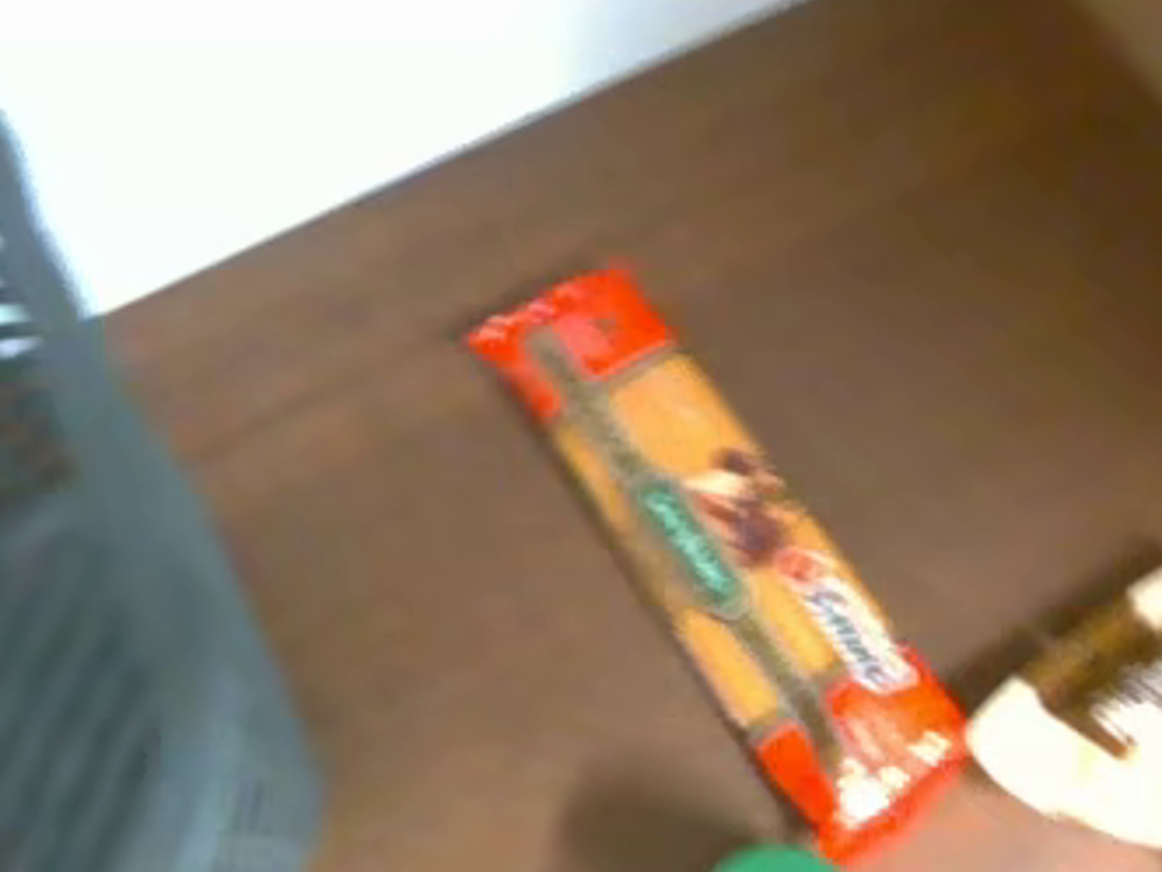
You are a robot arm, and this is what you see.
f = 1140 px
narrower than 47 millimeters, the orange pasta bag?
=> no
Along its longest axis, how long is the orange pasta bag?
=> roughly 305 millimeters
